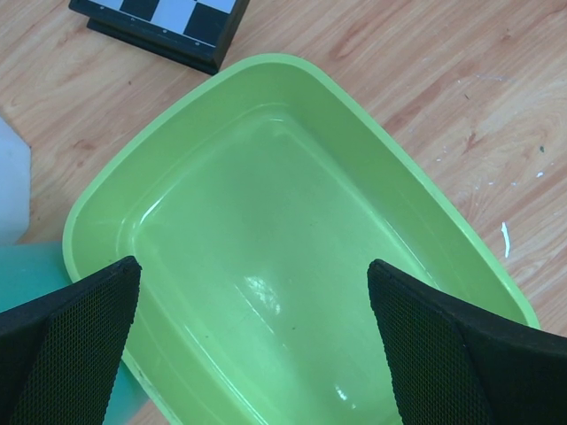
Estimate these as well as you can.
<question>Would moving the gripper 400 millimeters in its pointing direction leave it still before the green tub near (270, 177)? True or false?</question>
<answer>false</answer>
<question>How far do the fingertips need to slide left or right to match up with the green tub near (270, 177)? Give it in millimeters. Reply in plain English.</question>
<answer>For the fingers to line up with the green tub near (270, 177), the hand should shift 14 millimeters to the right.</answer>
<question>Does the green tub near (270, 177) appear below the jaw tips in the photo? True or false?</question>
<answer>False.</answer>
